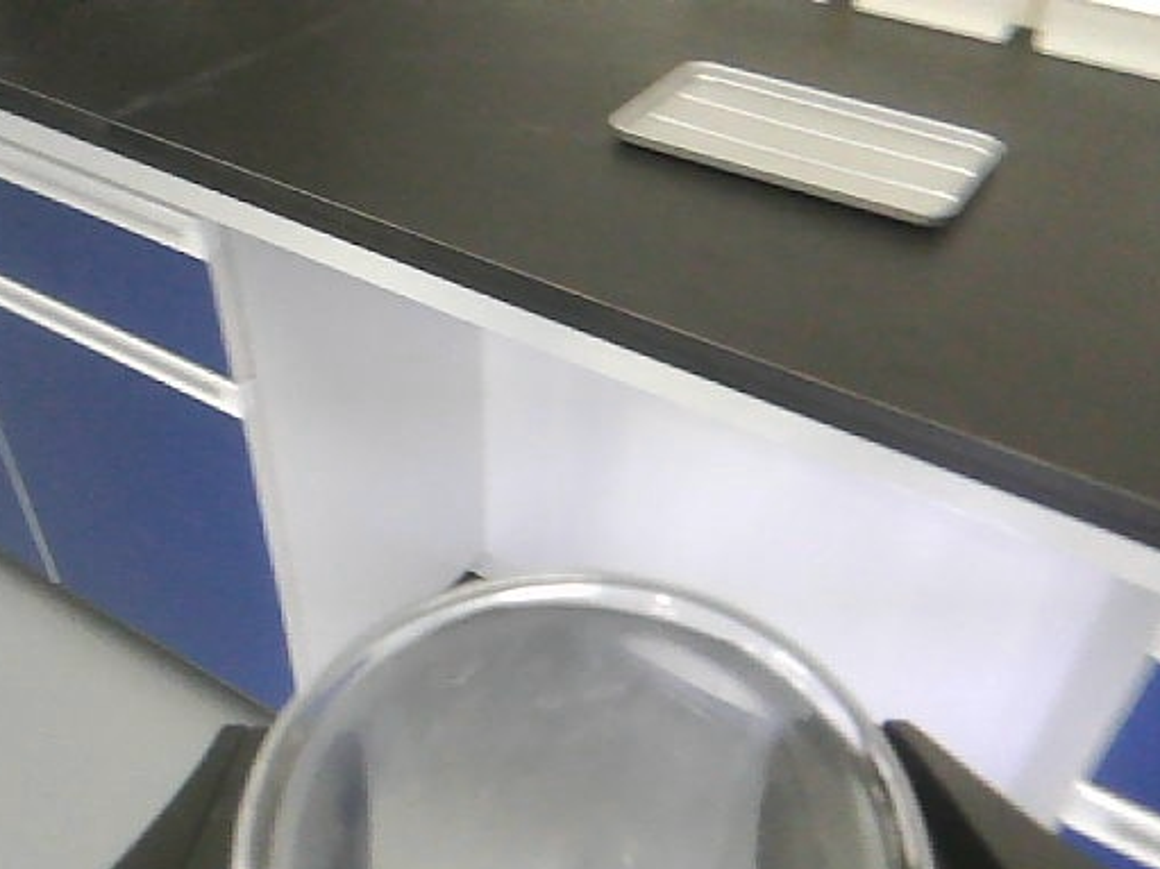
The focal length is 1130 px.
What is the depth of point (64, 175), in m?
0.844
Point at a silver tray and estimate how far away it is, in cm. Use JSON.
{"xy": [911, 169], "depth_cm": 75.8}
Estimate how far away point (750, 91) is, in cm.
85.2
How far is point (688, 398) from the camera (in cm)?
62.2
